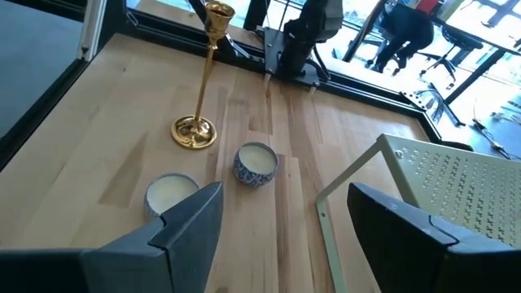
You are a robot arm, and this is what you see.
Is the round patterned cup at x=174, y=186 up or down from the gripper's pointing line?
down
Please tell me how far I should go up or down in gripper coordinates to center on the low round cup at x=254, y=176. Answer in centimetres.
down by 10.3cm
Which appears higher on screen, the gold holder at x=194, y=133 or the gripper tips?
the gold holder at x=194, y=133
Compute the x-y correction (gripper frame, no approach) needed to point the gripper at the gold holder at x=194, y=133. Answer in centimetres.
left by 11.7cm and down by 6.1cm
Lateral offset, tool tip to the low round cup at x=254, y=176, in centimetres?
left by 2.7cm
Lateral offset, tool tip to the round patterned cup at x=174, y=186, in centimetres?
left by 11.7cm
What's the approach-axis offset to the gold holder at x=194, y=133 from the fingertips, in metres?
0.273m
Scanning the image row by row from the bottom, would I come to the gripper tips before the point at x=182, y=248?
no
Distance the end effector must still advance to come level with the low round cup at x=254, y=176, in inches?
8.6in
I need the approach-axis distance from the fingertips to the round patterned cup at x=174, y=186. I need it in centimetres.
17.2cm
